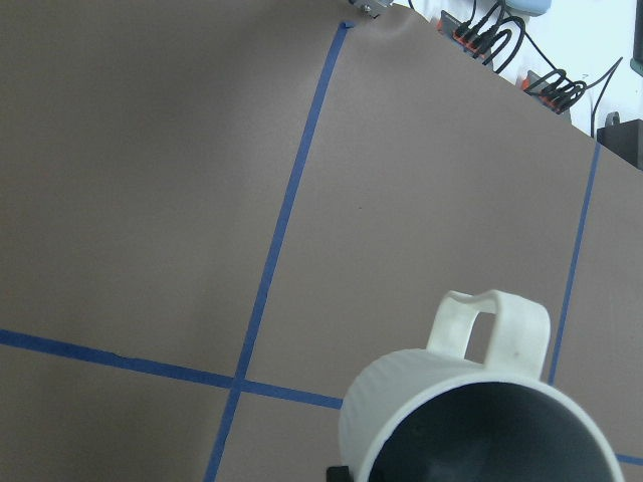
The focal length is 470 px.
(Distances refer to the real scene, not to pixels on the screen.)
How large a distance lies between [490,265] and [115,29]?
1.440 feet

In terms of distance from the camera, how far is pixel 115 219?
0.358m

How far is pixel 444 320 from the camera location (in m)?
0.220

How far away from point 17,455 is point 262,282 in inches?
8.49

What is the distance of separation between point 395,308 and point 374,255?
0.196ft

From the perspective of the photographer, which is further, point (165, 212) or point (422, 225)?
point (422, 225)

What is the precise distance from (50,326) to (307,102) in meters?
0.282

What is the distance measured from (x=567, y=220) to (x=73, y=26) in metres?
0.574

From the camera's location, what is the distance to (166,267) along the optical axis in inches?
14.74

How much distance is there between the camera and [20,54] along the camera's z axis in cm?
33.2

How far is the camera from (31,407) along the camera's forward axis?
330 millimetres

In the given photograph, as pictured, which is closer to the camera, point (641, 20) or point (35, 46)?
point (35, 46)

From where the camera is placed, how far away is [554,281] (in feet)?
1.920

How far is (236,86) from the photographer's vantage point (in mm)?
404

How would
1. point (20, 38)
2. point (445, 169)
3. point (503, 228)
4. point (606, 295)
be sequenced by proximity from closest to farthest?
point (20, 38), point (445, 169), point (503, 228), point (606, 295)

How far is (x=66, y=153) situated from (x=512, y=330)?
1.072 feet

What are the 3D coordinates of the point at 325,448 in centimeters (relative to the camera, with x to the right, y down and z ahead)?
(0.3, 19.1, 43.5)

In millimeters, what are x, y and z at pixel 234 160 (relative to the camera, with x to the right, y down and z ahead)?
(-75, -72, 402)

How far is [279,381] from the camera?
16.39 inches

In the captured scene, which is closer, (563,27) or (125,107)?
(125,107)

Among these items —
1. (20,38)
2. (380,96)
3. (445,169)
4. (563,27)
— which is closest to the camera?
(20,38)

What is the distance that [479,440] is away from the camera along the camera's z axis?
215 millimetres

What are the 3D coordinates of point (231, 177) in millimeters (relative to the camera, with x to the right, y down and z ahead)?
(-77, -57, 401)
